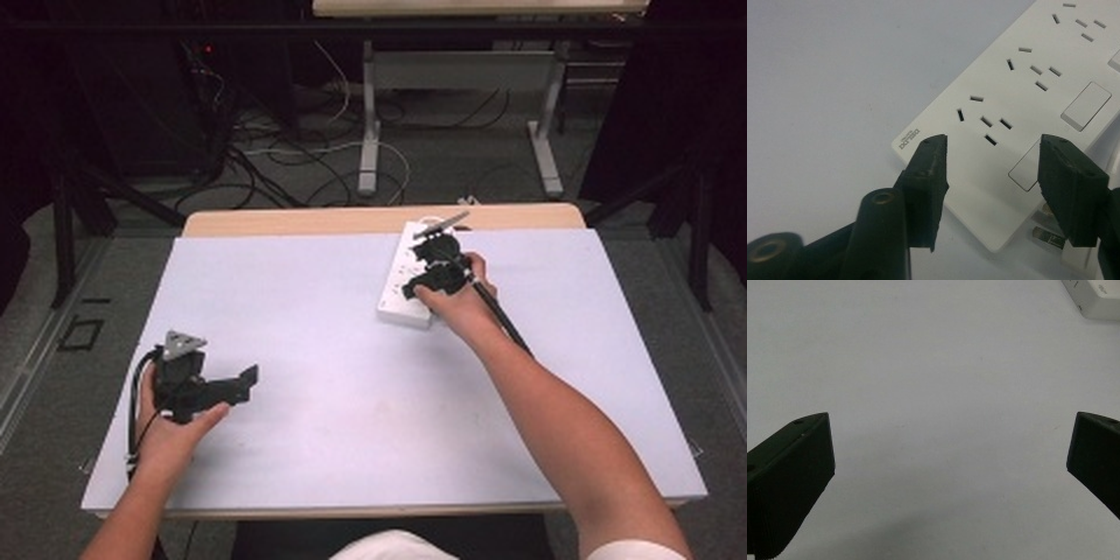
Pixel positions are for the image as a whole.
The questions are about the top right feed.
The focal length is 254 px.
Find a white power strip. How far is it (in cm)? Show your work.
Position in the image: (1050, 88)
Endpoints: (1006, 30), (1104, 129)
Apparent size = √((1104 − 1006)² + (129 − 30)²) = 139 px
Physical size ≈ 8.4 cm
Distance = focal length × physical size / apparent size = 254 × 8.4 / 139 = 15.3 cm
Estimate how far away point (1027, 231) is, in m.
0.15
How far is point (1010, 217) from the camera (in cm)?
12.8
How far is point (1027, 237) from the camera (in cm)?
14.7
